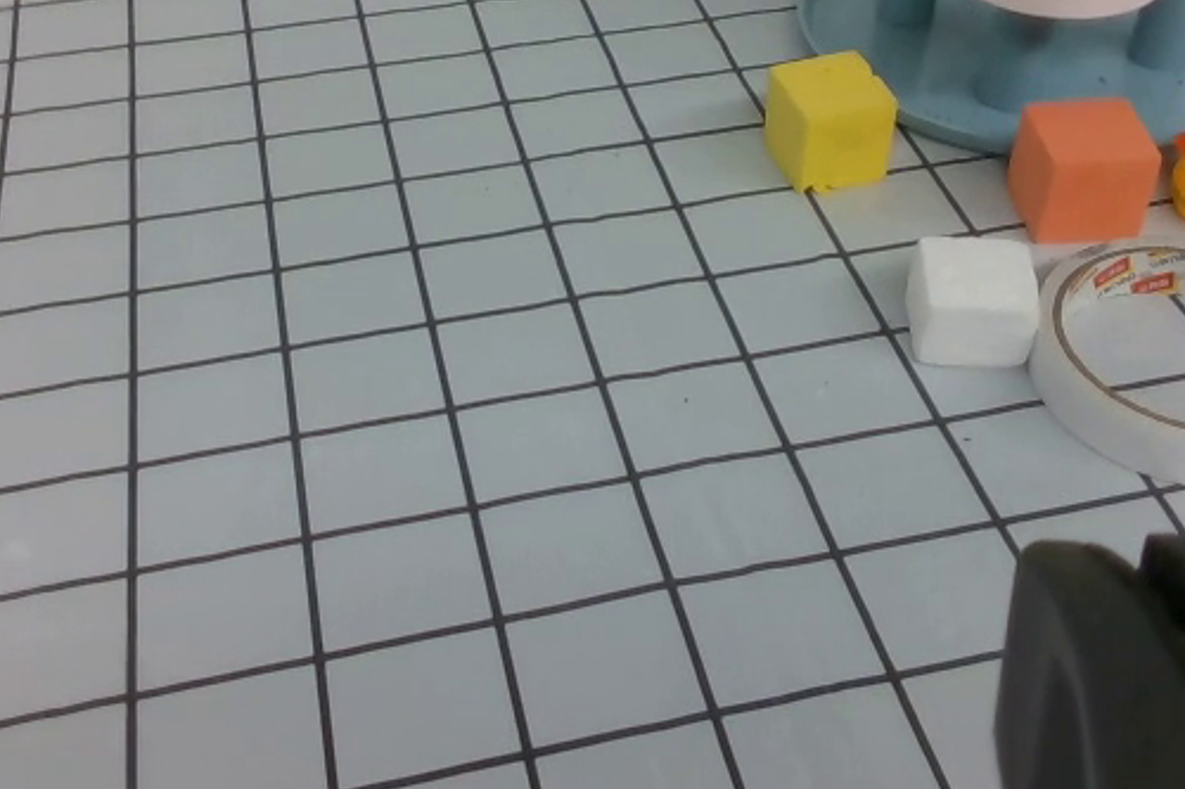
(1) If a crop box centered on the yellow cube at (833,110) were slid until it was centered on the orange cube at (1084,167), would it slide right or left?
(A) left (B) right
Solution: (B) right
(2) Turning the picture 90 degrees clockwise into portrait, which half would hold the white cube at (975,292), the top or bottom?
(A) bottom (B) top
Solution: (A) bottom
(3) Which side of the yellow cube at (833,110), right or left as the camera sees it, would you poke so that it slides closer to the tape roll?
(A) left (B) right
Solution: (A) left
(4) The tape roll would fall on which page of a book spread, right or left, if the image is printed mirrored?
(A) left (B) right
Solution: (A) left
(5) If the photo is trimmed a little at a time from the top, which of the yellow cube at (833,110) or the tape roll gets cut off first?
(A) the tape roll (B) the yellow cube
Solution: (B) the yellow cube
(6) Which side, right or left, should the arm veer to deliberately nudge the orange cube at (1084,167)?
(A) left (B) right
Solution: (B) right
